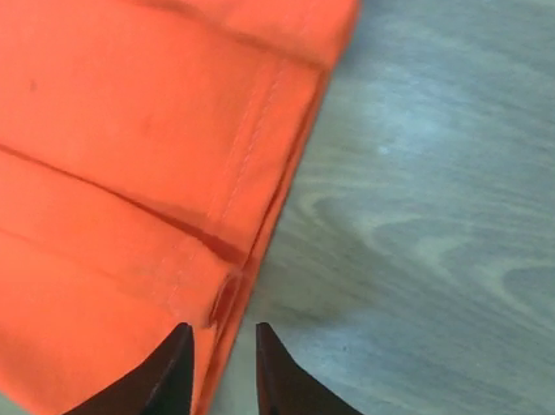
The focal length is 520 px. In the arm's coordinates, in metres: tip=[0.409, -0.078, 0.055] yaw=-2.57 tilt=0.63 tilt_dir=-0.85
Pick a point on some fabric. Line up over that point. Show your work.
Fabric: pixel (63, 133)
Where the gripper would land: (238, 300)
Gap right in the picture ≈ -0.060 m
Gap up in the picture ≈ 0.058 m
Picture right, in the arm's axes = (cos(yaw), sin(yaw)) = (cos(-2.57), sin(-2.57)) = (-0.841, -0.541)
Picture up, in the arm's axes = (-sin(yaw), cos(yaw)) = (0.541, -0.841)
Move = gap right × picture right + gap up × picture up = -0.060 × (-0.841, -0.541) + 0.058 × (0.541, -0.841) = (0.082, -0.016) m
Target = tip + move = (0.409, -0.078) + (0.082, -0.016) = (0.491, -0.094) m
Length of the move = √(0.082² + (-0.016)²) = 0.084 m
Lined up before the move (within 0.02 m)? 0.084 ≥ 0.02, so no
